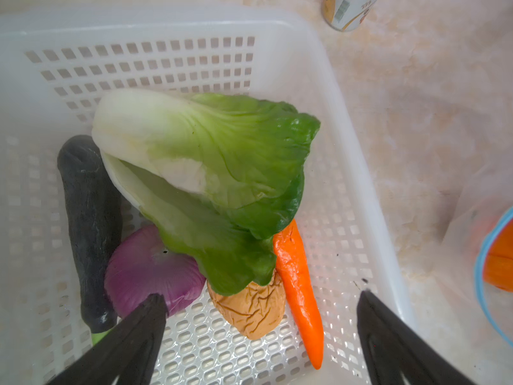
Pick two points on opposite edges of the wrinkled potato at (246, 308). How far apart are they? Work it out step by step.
Physical span ≈ 5.8 cm
Endpoints: (221, 314), (286, 301)
Apparent span = sqrt((286 - 221)^2 + (314 - 301)^2) = 66 px
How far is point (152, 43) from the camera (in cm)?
16.2
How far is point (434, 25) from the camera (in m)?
0.376
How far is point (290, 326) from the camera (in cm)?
22.6
